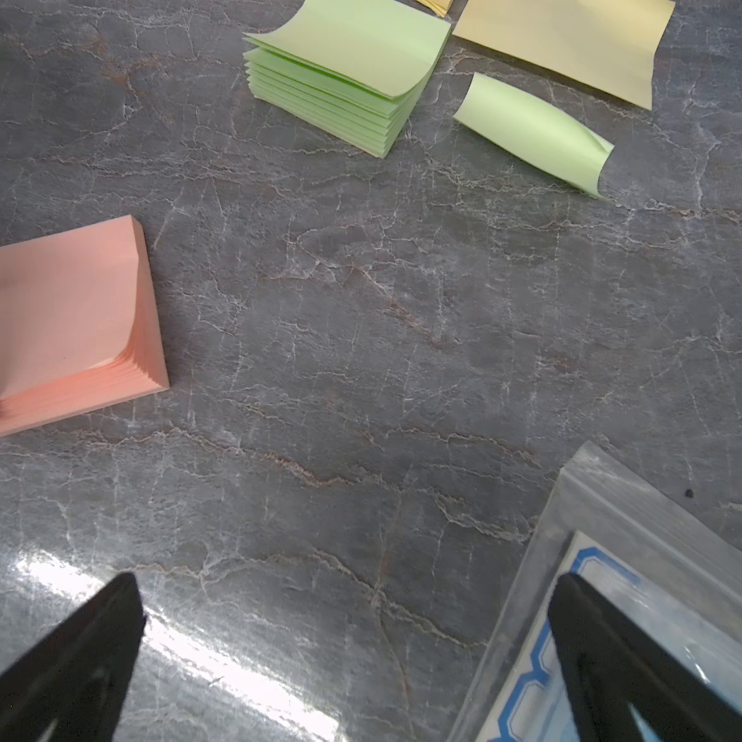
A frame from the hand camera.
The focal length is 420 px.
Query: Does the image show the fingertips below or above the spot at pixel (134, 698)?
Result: The fingertips appear above the spot at pixel (134, 698) in the image.
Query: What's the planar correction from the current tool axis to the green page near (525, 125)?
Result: Aligning the claw with the green page near (525, 125) in the gripper's frame takes 3.5 in right and 3.6 in up.
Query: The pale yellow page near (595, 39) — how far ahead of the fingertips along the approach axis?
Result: Ignoring sideways offset, the pale yellow page near (595, 39) is ahead of the fingertips along the approach axis by 8.5 in.
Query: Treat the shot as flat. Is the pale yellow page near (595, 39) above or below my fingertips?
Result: In the shot, the pale yellow page near (595, 39) is above the fingertips.
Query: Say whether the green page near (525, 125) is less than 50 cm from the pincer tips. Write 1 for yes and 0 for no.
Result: 1
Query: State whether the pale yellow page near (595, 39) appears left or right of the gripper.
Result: Compared with the jaws, the pale yellow page near (595, 39) is off to the right.
